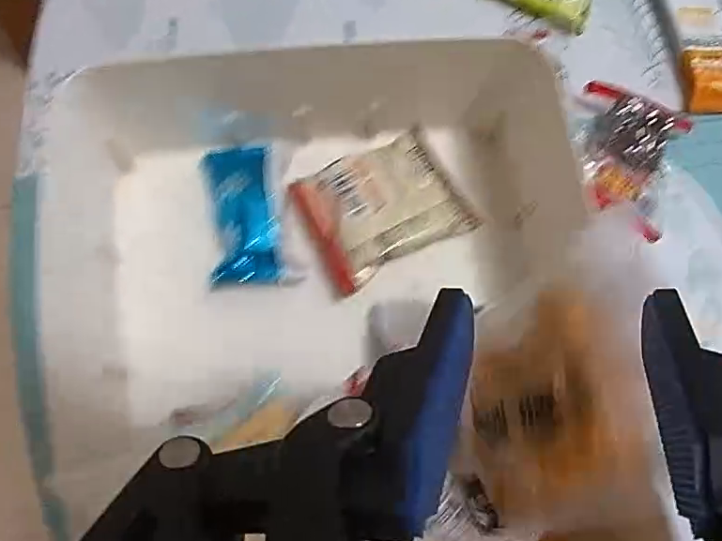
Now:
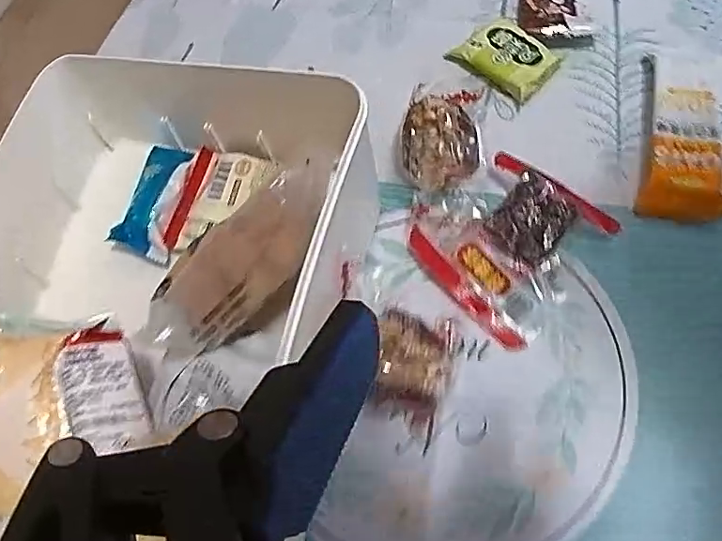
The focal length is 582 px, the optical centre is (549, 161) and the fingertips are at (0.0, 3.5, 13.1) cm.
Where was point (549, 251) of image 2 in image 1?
[661, 158]
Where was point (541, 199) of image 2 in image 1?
[650, 118]
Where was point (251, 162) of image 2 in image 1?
[362, 155]
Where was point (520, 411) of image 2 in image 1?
[678, 286]
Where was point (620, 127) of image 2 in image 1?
[646, 45]
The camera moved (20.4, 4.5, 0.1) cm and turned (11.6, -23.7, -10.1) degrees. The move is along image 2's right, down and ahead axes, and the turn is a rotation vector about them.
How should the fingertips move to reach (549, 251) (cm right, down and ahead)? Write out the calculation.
Same point in image 1: (661, 158)
Lens distortion: small
With the camera's turn undone = (661, 158) rotated by (-11.6, 23.7, 10.1) degrees = (944, 339)
Shift in x = 944 - 549 = 395 px
Pixels from centre = 944 - 549 = 395 px
Depth = (focal length · move right - pixels from centre · move ahead) / shift = (582 · 20.4 - 395 · 0.1) / 395 = (11872.8 - 39.5) / 395 = 11833.3 / 395 = 30.0 cm
Right of the camera = (x - centre x) · depth / focal length = (549 - 549) · 30.0 / 582 = 0.0 cm
Down from the camera = (y - centre y) · depth / focal length = (251 - 161) · 30.0 / 582 = 4.6 cm
From the fingertips = (right, down, depth) - fingertips = (0.0, 4.6, 30.0) - (0.0, 3.5, 13.1) = (0.0, 1.1, 16.9) cm
Between the fingers? no
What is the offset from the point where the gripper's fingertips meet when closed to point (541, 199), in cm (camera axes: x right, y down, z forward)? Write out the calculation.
Same point in image 1: (650, 118)
Lens distortion: small
With the camera's turn undone = (650, 118) rotated by (-11.6, 23.7, 10.1) degrees = (933, 287)
Shift in x = 933 - 541 = 392 px
Pixels from centre = 933 - 549 = 384 px
Depth = (focal length · move right - pixels from centre · move ahead) / shift = (582 · 20.4 - 384 · 0.1) / 392 = (11872.8 - 38.4) / 392 = 11834.4 / 392 = 30.2 cm
Right of the camera = (x - centre x) · depth / focal length = (541 - 549) · 30.2 / 582 = -0.4 cm
Down from the camera = (y - centre y) · depth / focal length = (199 - 161) · 30.2 / 582 = 2.0 cm
From the fingertips = (right, down, depth) - fingertips = (-0.4, 2.0, 30.2) - (0.0, 3.5, 13.1) = (-0.4, -1.5, 17.1) cm
Between the fingers? no
